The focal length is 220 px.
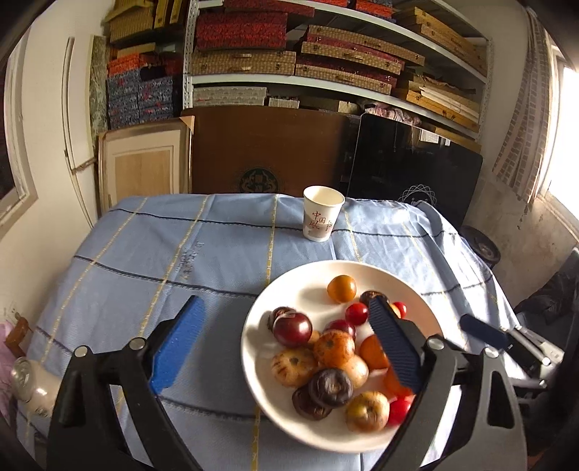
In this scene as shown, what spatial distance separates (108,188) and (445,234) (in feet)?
5.279

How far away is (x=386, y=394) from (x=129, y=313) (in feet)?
1.126

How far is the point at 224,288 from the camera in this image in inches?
11.98

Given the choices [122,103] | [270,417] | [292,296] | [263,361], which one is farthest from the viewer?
[122,103]

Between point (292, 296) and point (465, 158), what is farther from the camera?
point (465, 158)

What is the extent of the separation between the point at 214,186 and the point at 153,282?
0.993m

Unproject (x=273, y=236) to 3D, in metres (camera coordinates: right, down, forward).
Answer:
(-0.024, -0.005, 0.411)

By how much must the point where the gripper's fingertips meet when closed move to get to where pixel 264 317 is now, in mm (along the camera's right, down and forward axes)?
(-25, 58, 119)

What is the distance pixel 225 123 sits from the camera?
1.020 m

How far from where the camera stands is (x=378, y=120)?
947 millimetres

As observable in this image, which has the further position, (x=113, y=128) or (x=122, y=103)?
(x=113, y=128)

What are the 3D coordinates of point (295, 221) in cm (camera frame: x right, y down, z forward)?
(1.8, -3.5, 45.2)

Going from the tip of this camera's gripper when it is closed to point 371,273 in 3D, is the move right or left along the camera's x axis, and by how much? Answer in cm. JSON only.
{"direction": "right", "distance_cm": 12.8}

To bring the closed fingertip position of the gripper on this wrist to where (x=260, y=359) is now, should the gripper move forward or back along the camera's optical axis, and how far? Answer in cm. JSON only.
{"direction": "forward", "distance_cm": 7.9}

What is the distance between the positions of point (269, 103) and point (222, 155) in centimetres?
37.7

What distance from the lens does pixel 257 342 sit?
0.223 meters

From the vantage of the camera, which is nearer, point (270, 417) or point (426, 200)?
point (270, 417)

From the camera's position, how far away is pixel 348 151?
1.114 meters

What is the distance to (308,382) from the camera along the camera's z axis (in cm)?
17.4

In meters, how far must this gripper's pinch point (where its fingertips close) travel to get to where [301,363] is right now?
0.107

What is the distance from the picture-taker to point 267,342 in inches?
9.22

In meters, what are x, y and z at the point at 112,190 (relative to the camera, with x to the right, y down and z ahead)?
(-1.051, -0.292, 1.020)

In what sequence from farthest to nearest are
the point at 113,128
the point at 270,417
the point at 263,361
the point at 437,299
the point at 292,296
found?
the point at 113,128
the point at 437,299
the point at 292,296
the point at 263,361
the point at 270,417

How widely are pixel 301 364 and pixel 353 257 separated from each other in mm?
239

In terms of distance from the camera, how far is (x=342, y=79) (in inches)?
35.80

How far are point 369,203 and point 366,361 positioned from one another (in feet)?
1.349

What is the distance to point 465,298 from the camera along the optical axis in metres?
0.296
